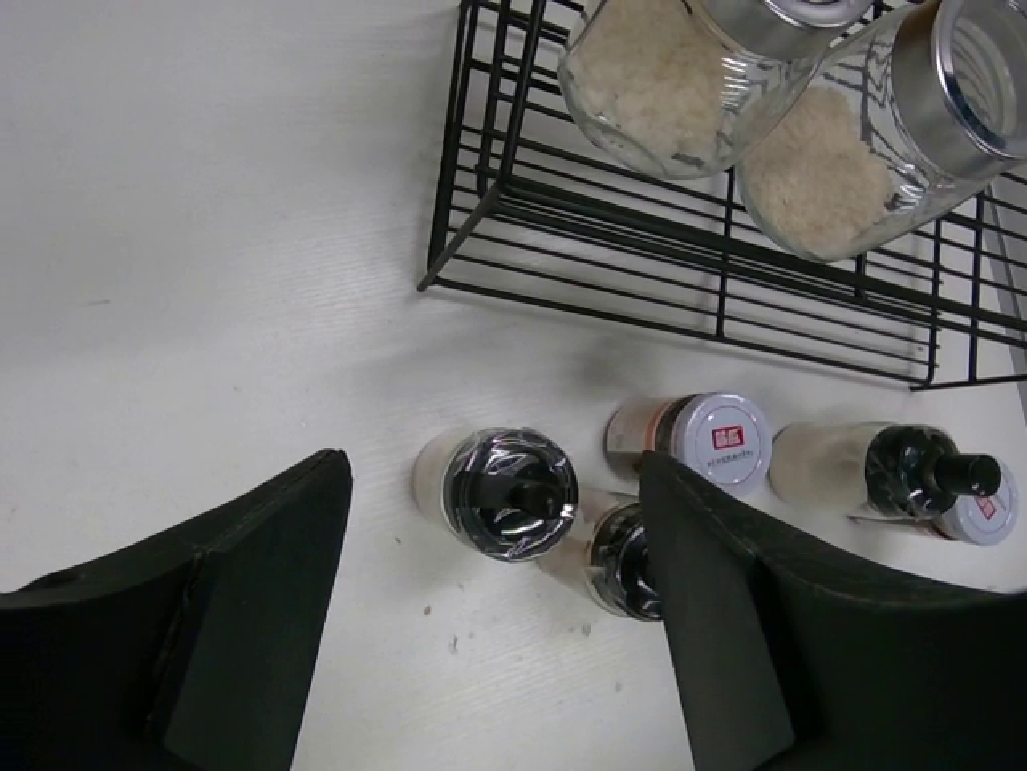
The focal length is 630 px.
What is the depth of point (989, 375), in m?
0.561
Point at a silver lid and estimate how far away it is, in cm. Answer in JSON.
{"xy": [960, 52], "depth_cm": 21.4}
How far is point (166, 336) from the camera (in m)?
0.346
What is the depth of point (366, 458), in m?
0.379
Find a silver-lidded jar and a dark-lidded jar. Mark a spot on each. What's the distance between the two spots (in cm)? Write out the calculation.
Silver-lidded jar: at (498, 485), depth ≈ 28.5 cm
Dark-lidded jar: at (600, 561), depth ≈ 32.0 cm
Offset across the image ≈ 6.7 cm
Depth offset = 32.0 − 28.5 = 3.5 cm
Straight-line distance = √(offset across the image² + depth offset²) = √(6.7² + 3.5²) = 7.6 cm
